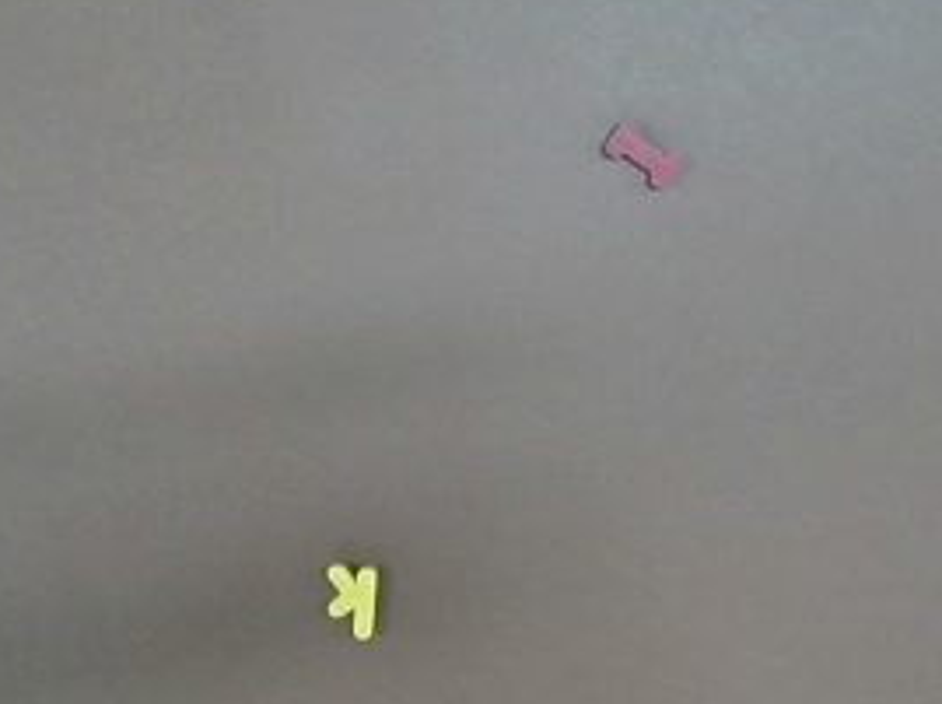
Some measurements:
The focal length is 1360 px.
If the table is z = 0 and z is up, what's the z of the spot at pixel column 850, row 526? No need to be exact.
roughly 0 cm
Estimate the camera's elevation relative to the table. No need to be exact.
roughly 60 cm
